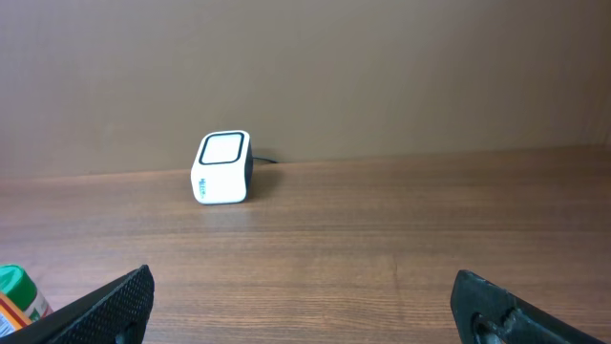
Input: Under 0.3 meters from the camera, point (533, 121)? Write 1 for yes and 0 for no.
Output: 0
Input: Under 0.9 meters from the camera, point (409, 196)? Write 1 for yes and 0 for no.
Output: 1
Input: Under 0.3 meters from the camera, point (87, 71)? Write 1 for yes and 0 for no.
Output: 0
Input: Under 1 meter from the camera, point (588, 37)? Write 1 for yes and 0 for no.
Output: 1
Input: Under 0.27 meters from the camera, point (396, 145)? Write 1 for yes and 0 for no.
Output: 0
Input: Under 0.7 meters from the camera, point (396, 305)? Write 1 for yes and 0 for no.
Output: 1
Input: So is point (263, 71) further from the camera than 0.8 meters, would you say? Write 1 for yes and 0 for no.
Output: 0
